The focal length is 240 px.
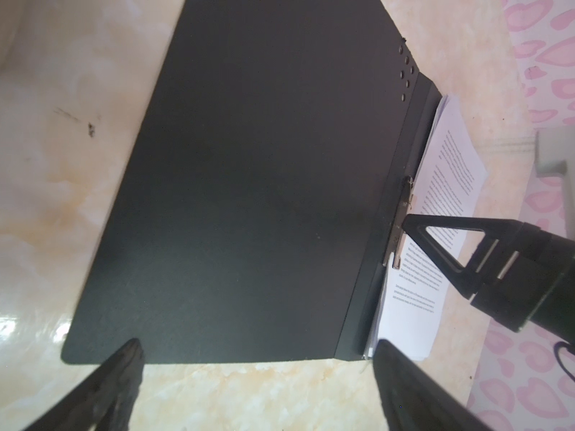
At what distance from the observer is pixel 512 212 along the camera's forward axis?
0.654m

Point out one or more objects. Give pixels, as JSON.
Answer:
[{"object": "metal clip", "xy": [400, 215]}]

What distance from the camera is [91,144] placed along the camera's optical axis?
10.5 cm

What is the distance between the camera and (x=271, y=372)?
0.671 feet

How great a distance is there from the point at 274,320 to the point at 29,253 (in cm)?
16.0

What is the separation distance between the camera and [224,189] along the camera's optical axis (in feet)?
0.500

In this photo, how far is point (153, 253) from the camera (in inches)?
5.07

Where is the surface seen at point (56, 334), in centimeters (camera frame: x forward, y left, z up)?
(10.5, 11.4, -5.5)

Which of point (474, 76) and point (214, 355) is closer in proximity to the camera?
point (214, 355)

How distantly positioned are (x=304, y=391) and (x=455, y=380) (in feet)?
1.597

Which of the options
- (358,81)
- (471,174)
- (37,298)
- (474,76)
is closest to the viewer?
(37,298)

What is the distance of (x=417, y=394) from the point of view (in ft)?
0.244

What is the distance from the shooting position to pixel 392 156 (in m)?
0.276

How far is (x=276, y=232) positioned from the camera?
0.608 ft

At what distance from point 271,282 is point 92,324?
0.381 feet

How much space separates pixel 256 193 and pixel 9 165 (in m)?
0.125

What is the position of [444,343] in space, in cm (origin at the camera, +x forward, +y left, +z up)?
(48.3, -28.2, -22.0)

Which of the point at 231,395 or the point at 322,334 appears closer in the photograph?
the point at 231,395
